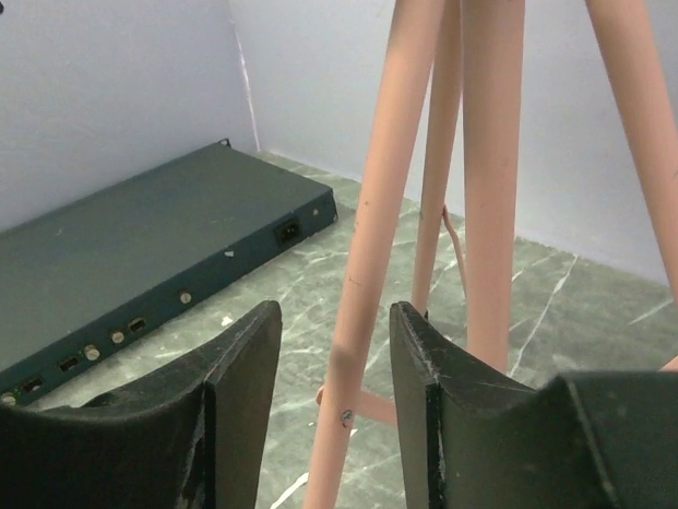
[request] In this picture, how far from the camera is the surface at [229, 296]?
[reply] 48.7 cm
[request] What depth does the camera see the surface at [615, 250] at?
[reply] 42.4 cm
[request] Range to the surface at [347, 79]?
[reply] 59.0 cm
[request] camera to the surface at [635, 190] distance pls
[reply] 38.9 cm
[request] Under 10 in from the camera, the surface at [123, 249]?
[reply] No
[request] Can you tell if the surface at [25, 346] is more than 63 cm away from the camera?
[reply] No
